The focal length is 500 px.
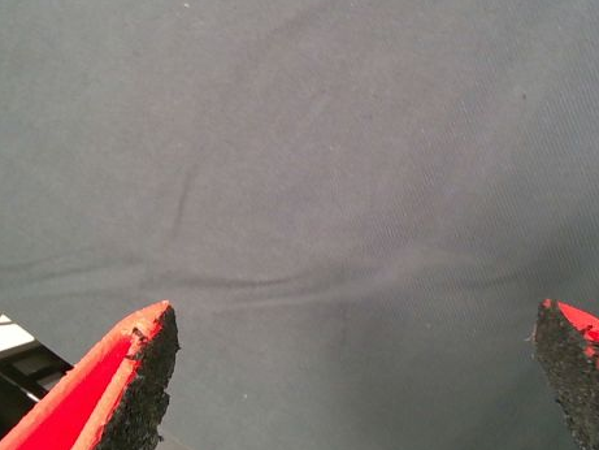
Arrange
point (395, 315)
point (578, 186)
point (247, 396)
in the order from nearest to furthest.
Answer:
point (578, 186) → point (395, 315) → point (247, 396)

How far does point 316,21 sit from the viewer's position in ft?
0.55

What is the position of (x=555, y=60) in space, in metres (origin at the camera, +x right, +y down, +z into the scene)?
(0.080, -0.051, 0.151)

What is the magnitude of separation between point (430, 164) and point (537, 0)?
0.06 metres

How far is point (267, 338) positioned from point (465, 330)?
0.07 metres

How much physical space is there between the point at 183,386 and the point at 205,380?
0.01 m

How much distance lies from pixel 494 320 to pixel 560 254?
0.103 ft

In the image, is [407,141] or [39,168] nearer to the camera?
[407,141]

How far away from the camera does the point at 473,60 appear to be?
0.16 metres

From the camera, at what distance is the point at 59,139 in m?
0.20

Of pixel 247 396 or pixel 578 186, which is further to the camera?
pixel 247 396

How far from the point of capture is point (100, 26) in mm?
185

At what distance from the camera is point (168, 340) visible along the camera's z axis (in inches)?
3.59

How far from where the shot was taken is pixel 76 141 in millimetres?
197

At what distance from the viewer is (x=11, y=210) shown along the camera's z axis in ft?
0.69

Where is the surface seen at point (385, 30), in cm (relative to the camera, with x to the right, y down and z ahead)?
(2.8, -6.4, 16.2)

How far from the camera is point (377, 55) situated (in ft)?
0.54

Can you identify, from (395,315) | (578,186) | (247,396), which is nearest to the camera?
(578,186)

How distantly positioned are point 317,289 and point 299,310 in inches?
0.44

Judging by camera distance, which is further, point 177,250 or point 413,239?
point 177,250

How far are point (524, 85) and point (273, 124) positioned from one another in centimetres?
8.4

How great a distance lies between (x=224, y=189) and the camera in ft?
0.61

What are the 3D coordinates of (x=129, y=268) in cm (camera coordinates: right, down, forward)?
(-6.8, 1.7, 20.2)
